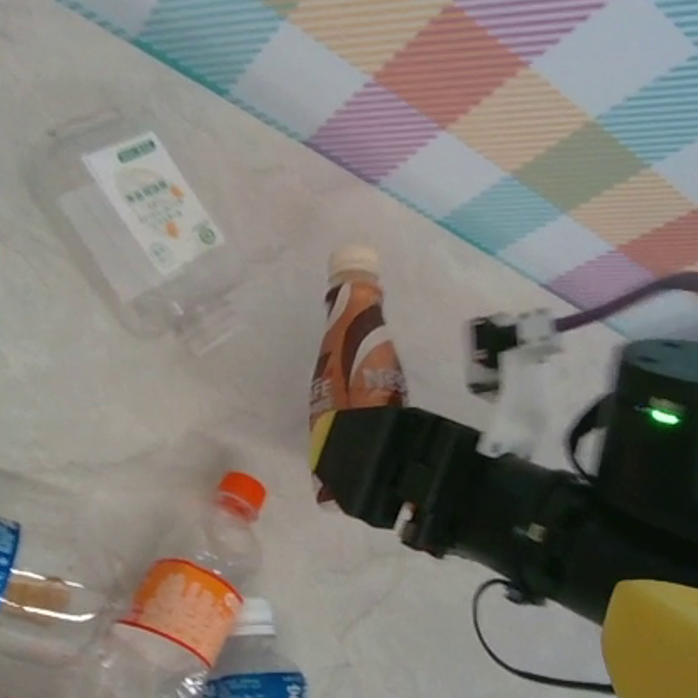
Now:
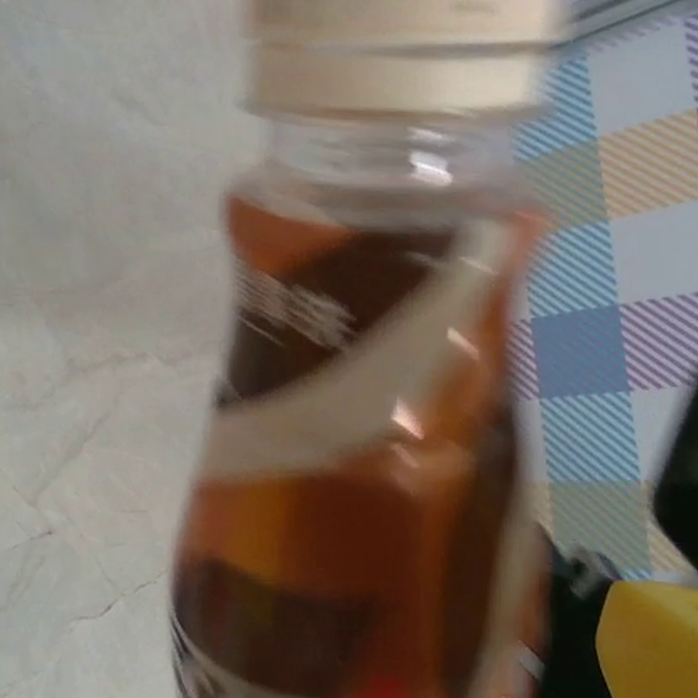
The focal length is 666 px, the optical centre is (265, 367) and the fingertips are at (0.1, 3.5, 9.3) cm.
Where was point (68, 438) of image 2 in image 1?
[365, 600]
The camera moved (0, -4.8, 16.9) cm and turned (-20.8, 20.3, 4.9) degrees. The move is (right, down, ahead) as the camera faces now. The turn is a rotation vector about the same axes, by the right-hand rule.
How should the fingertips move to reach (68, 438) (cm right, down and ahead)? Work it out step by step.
Match in image 1: (365, 600)
Lens distortion: small
Without the rotation = (365, 600) rotated by (20.8, -20.3, -4.9) degrees = (134, 349)
Parallax in y = 349 - 438 = -89 px
Pixels from centre = 349 - 367 = -18 px
Depth = (focal length * move down - pixels from centre * move ahead) / parallax = (666 * (-4.8) - (-18) * 16.9) / (-89) = (-3196.8 - (-304.2)) / (-89) = -2892.6 / (-89) = 32.5 cm
Right of the camera = (x - centre x) * depth / focal length = (68 - 265) * 32.5 / 666 = -9.6 cm
Down from the camera = (y - centre y) * depth / focal length = (438 - 367) * 32.5 / 666 = 3.5 cm
Offset = (right, down, depth) - fingertips = (-9.6, 3.5, 32.5) - (0.1, 3.5, 9.3) = (-9.7, 0.0, 23.2) cm
Is that point where the fingertips would close? no
